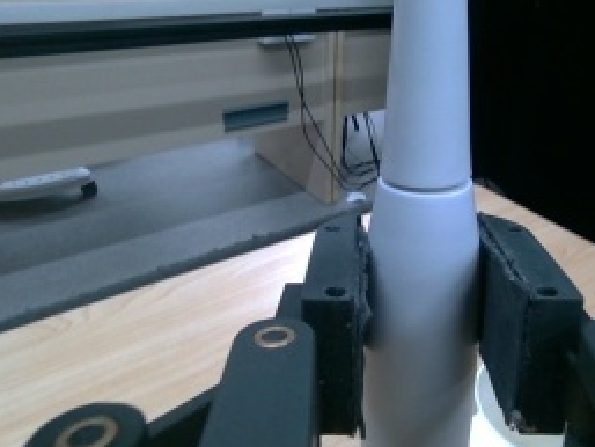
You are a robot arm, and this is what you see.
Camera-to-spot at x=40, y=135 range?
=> 1.29 meters
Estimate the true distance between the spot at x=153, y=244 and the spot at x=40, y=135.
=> 0.47 meters
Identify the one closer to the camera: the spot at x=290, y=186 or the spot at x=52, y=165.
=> the spot at x=52, y=165
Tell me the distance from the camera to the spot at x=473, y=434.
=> 0.22 meters
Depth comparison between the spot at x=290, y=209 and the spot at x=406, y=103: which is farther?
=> the spot at x=290, y=209
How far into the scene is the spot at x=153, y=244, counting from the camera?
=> 1.63 meters
